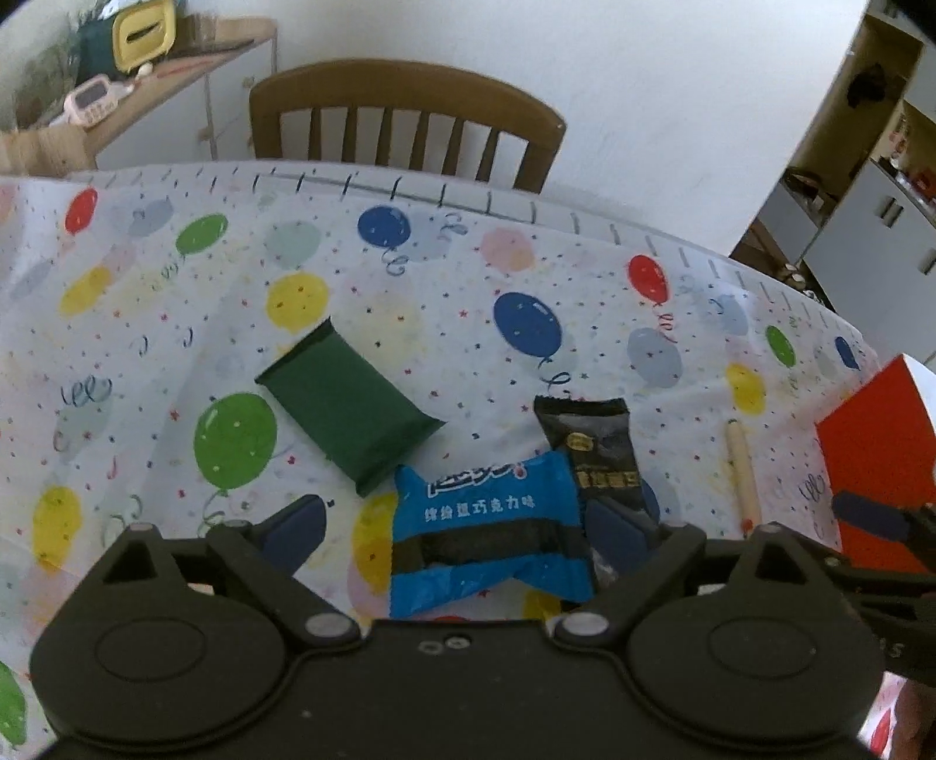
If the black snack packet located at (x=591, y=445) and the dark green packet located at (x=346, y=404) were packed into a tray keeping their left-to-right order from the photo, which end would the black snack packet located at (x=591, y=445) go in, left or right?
right
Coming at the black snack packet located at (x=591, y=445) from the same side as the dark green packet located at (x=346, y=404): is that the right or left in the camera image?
left
